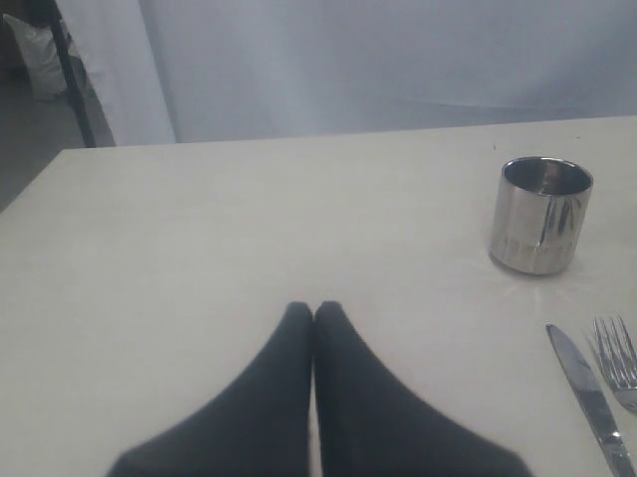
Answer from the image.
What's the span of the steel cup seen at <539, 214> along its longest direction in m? 0.100 metres
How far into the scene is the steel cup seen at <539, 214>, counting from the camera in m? 0.375 metres
